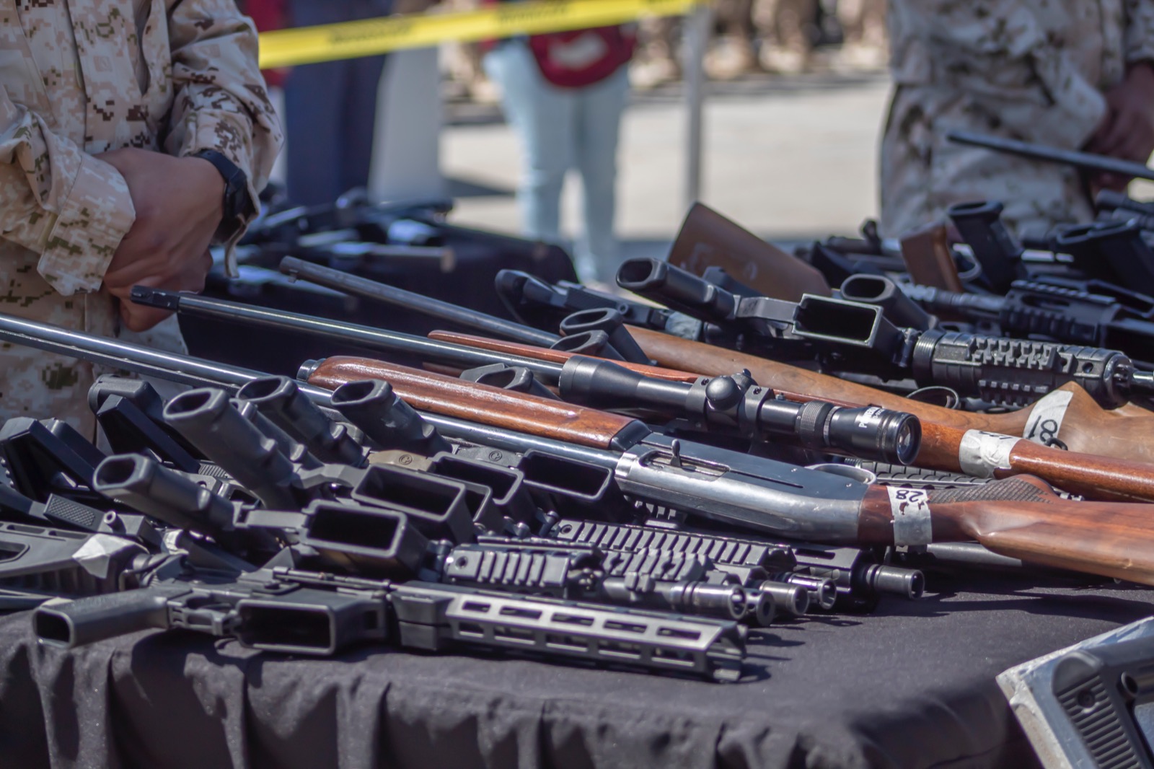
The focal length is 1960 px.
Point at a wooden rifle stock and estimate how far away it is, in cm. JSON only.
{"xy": [477, 402], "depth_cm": 150.9}
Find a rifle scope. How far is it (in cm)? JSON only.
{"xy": [747, 409], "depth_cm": 148.5}
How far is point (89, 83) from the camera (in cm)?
173.8
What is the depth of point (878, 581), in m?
1.349
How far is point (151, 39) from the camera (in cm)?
179.8
